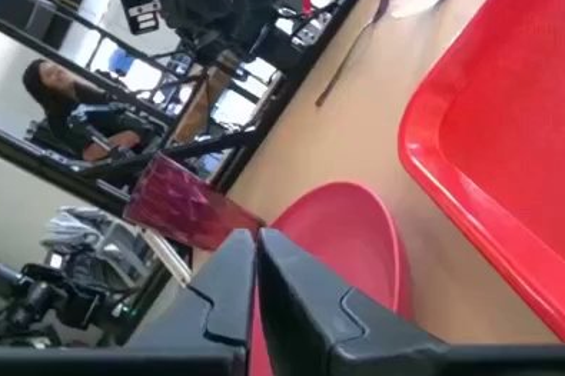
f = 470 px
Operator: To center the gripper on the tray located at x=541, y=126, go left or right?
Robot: Right
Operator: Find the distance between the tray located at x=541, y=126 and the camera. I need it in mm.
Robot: About 267 mm
